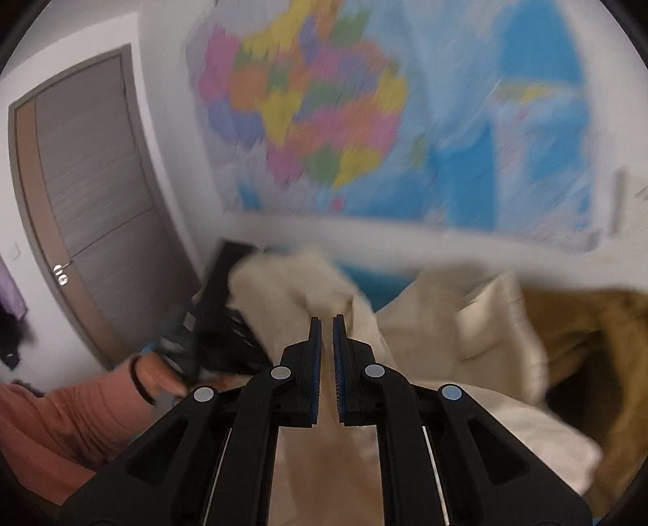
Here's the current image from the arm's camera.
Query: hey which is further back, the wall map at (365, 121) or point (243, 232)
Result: point (243, 232)
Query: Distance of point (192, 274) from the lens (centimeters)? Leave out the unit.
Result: 124.6
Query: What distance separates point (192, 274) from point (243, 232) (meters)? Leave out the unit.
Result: 0.761
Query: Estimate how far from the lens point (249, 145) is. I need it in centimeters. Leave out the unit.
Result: 47.9
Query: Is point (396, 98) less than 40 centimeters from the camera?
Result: yes
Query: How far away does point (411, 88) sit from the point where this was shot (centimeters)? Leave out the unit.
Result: 23.2
